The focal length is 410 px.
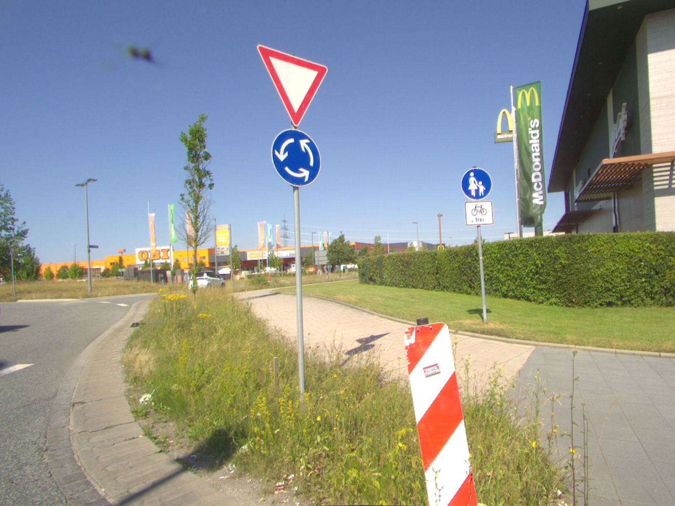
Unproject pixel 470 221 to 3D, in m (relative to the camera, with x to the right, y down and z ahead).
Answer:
(2.56, -0.58, 7.81)

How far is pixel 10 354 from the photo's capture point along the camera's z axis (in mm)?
7226

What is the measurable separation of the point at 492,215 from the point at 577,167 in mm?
32626

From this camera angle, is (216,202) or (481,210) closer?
(481,210)

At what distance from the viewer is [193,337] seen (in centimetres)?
779

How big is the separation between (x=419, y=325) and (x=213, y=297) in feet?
28.7

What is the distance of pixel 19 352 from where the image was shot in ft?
24.2

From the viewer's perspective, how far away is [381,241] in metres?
56.7

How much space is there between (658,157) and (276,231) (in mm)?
69593

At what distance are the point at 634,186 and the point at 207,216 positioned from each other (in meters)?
16.3

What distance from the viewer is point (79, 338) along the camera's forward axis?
28.3 feet

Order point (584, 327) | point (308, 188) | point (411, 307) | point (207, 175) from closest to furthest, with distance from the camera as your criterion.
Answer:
point (308, 188) < point (584, 327) < point (411, 307) < point (207, 175)

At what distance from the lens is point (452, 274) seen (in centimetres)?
1468

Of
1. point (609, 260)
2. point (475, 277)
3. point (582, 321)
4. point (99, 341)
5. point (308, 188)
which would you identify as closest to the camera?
point (308, 188)

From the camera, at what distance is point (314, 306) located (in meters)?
12.8

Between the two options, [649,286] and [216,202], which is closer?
[649,286]

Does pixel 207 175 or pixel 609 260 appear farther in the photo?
pixel 207 175

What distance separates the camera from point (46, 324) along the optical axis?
1117 cm

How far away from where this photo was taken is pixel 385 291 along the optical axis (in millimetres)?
16982

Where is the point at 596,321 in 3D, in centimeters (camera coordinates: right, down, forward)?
(499, 126, 764)

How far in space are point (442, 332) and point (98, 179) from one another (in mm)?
26150

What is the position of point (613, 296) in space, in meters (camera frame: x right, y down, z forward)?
(6.34, 0.96, 9.11)

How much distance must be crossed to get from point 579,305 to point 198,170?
12093mm
